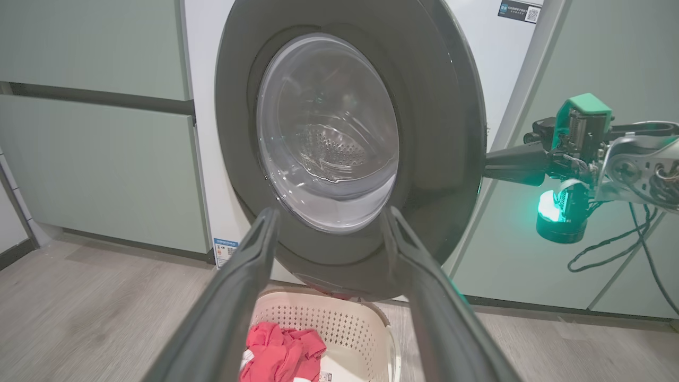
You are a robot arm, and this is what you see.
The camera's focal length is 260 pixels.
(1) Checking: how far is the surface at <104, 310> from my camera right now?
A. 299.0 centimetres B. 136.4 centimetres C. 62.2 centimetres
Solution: C
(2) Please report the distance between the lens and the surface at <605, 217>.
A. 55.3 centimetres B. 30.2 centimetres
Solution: A
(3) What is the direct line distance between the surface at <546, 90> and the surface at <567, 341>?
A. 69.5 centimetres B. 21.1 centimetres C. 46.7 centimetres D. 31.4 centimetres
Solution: A
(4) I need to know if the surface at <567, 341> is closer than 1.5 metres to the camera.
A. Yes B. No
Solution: A
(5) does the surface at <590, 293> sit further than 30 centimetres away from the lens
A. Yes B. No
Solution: A
